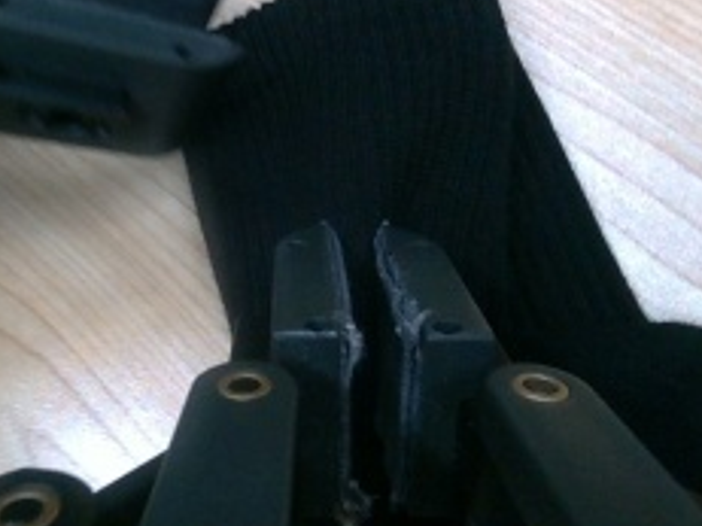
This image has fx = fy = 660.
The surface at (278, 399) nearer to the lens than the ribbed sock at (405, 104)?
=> yes
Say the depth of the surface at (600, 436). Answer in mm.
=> 66 millimetres
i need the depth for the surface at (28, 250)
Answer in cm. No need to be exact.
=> 14 centimetres
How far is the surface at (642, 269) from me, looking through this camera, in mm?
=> 124 millimetres
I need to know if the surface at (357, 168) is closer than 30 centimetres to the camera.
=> yes
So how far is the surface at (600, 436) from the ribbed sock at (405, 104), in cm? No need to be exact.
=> 7 centimetres
